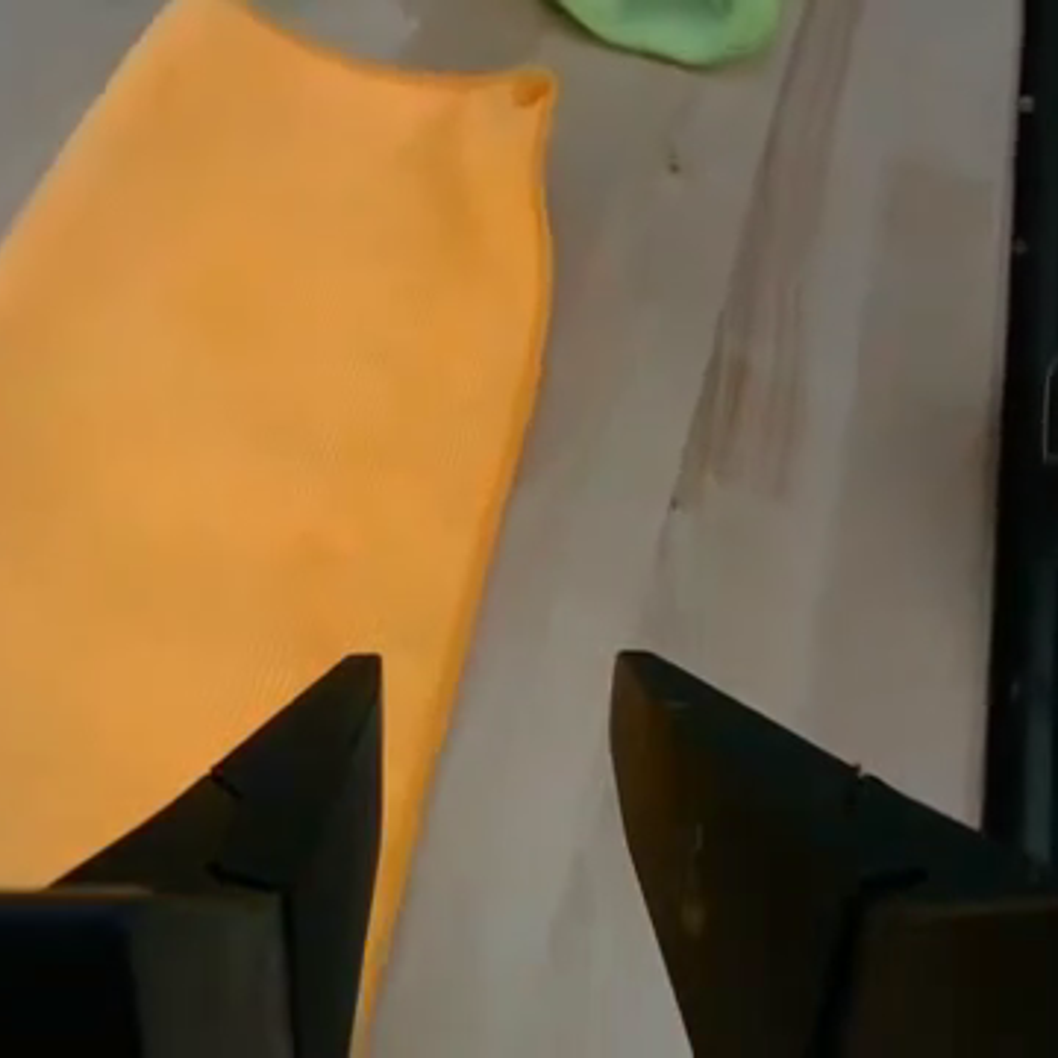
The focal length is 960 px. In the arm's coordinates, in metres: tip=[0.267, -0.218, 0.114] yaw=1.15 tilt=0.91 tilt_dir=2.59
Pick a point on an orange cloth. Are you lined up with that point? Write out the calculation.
Orange cloth: pixel (168, 501)
Where the gripper would land if lowered vertically: (357, 903)
Offset right in the image: about -0.053 m
Offset up in the image: about 0.098 m
Image right, in the arm's axes = (cos(yaw), sin(yaw)) = (cos(1.15), sin(1.15)) = (0.408, 0.913)
Image up, in the arm's axes = (-sin(yaw), cos(yaw)) = (-0.913, 0.408)
Move = offset right * image right + offset up * image up = -0.053 * (0.408, 0.913) + 0.098 * (-0.913, 0.408) = (-0.111, -0.008) m
Target = tip + move = (0.267, -0.218) + (-0.111, -0.008) = (0.156, -0.226) m
Length of the move = sqrt((-0.111)^2 + (-0.008)^2) = 0.111 m
Lined up (within 0.02 m)? 0.111 >= 0.02, so no
